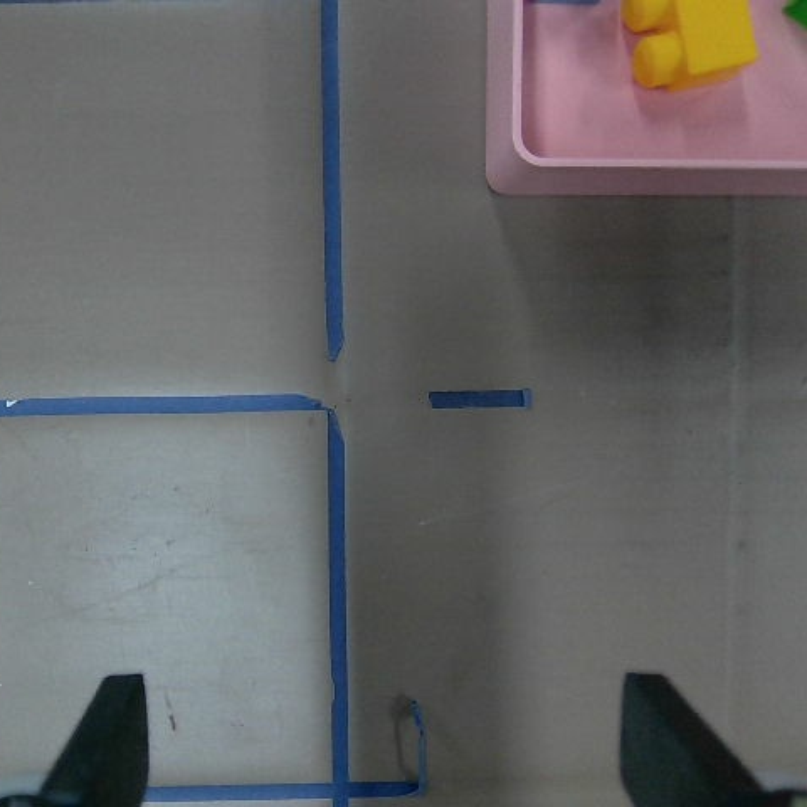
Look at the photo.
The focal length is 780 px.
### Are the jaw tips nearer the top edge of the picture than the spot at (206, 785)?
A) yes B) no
A) yes

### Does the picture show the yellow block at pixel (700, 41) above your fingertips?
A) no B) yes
B) yes

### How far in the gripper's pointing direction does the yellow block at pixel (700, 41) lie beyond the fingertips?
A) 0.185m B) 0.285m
B) 0.285m

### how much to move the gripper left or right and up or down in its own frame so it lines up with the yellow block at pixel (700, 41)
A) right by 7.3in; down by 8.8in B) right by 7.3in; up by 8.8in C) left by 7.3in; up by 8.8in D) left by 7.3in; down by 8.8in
B) right by 7.3in; up by 8.8in

